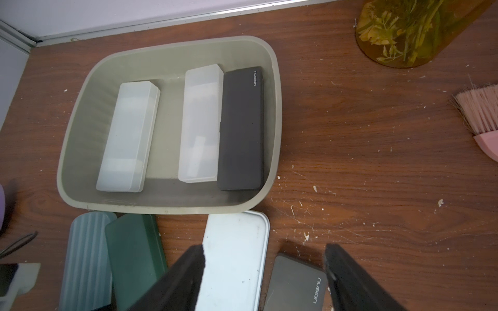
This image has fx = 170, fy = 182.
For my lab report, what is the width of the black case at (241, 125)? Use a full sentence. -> The width across the black case at (241, 125) works out to 71 mm.
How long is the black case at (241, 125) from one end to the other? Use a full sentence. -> The overall length of the black case at (241, 125) works out to 199 mm.
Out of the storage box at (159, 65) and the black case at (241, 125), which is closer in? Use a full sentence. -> Out of the storage box at (159, 65) and the black case at (241, 125), closest to the camera is the black case.
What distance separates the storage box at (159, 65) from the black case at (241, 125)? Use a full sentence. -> The distance of the storage box at (159, 65) from the black case at (241, 125) is about 206 mm.
